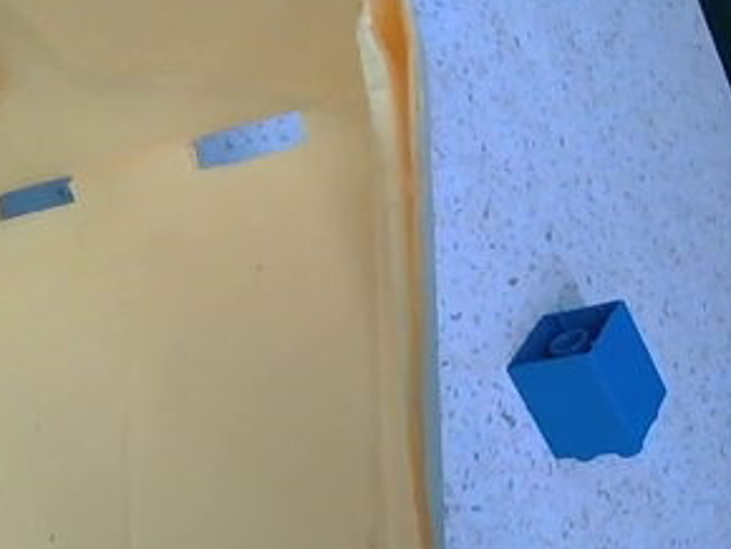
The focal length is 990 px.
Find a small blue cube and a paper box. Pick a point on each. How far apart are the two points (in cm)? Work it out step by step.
Small blue cube: pixel (586, 376), depth ≈ 30.4 cm
Paper box: pixel (8, 502), depth ≈ 14.9 cm
Offset in the image plane ≈ 11.2 cm
Depth offset = 30.4 - 14.9 = 15.5 cm
Straight-line distance = √(offset in the image plane² + depth offset²) = √(11.2² + 15.5²) = 19.1 cm
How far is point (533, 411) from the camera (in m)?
0.323
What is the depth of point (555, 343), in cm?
32.2
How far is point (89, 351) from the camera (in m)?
0.143
